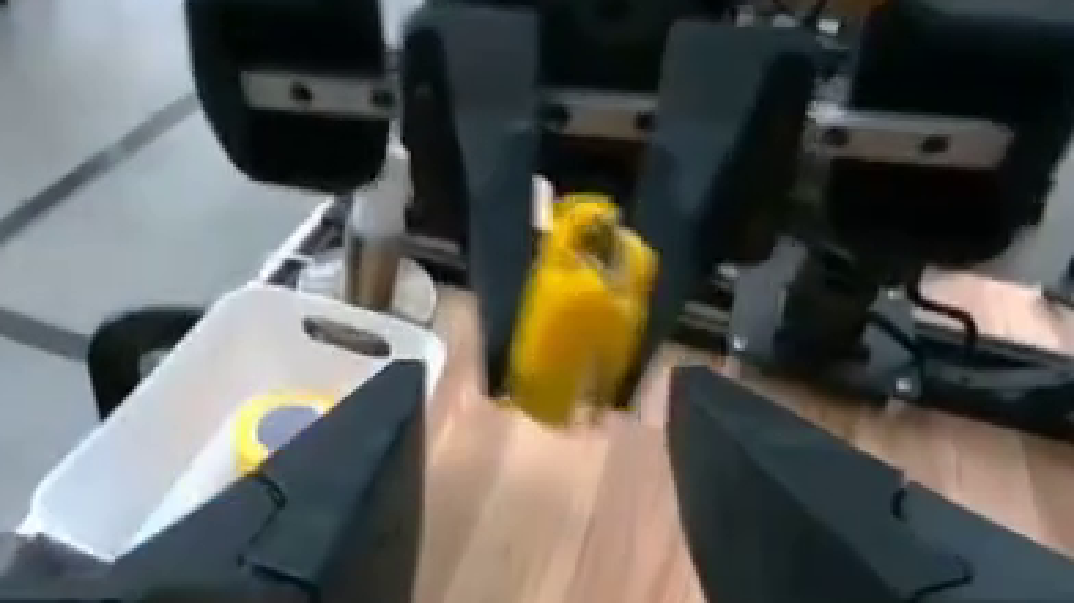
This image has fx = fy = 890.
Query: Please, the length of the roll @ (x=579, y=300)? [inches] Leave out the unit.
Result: 1.5
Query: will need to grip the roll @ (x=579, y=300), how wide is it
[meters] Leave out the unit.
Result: 0.019
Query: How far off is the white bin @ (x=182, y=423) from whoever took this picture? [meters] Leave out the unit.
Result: 0.492
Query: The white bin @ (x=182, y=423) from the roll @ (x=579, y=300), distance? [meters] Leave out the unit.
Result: 0.410
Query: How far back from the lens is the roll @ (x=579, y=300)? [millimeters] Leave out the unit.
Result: 132
